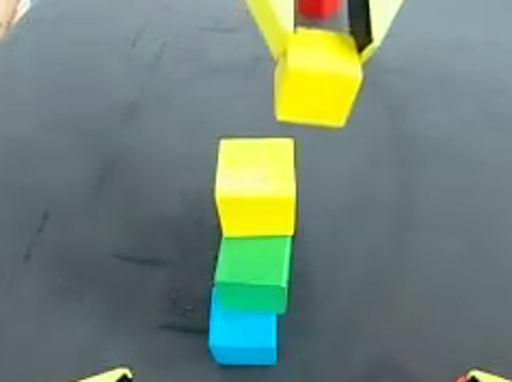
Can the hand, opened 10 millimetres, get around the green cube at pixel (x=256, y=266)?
no
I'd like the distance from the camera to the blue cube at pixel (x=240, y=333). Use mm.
approximately 200 millimetres
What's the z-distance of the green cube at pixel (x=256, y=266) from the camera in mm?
approximately 189 millimetres
